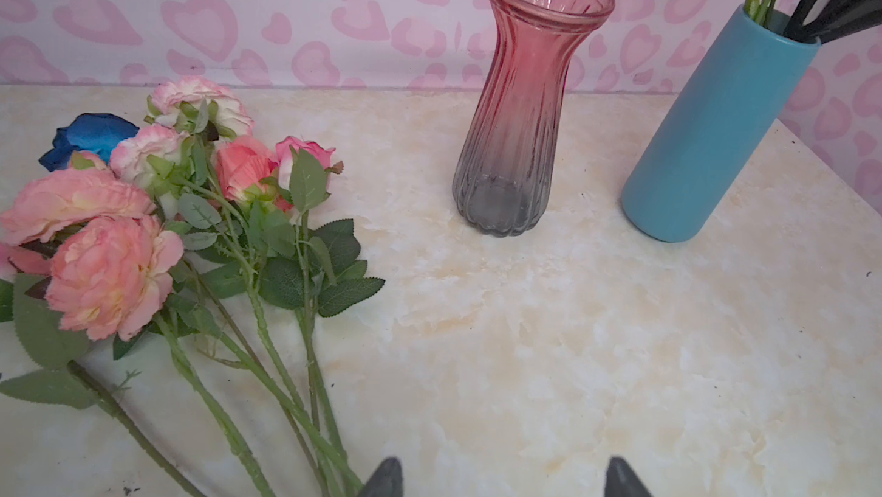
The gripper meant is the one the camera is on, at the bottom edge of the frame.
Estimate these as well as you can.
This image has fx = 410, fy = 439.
would 500 millimetres of forward travel leave the gripper short of the blue vase seen at x=748, y=73
Write 1 for yes and 0 for no.
Answer: 0
Would you say the stem seen at x=104, y=398 is less than 700 millimetres from the gripper's fingertips? Write 1 for yes and 0 for no.
Answer: 1
What's the distance between the gripper's fingertips and the deep blue bloom seen at x=96, y=132? A rough figure will do. Say it as you would aloud.
Answer: four hundred forty-two millimetres
wrist cam: the blue vase seen at x=748, y=73 above or below the jaws' center line, how far
A rough figure will do. Say it as you would aloud.
Answer: fifty-six millimetres up
Measured only along the gripper's pointing direction, how far away from the fingertips is the pink rose seen at x=109, y=289? A rough figure will do. Say it as you would aloud.
Answer: one hundred forty-six millimetres
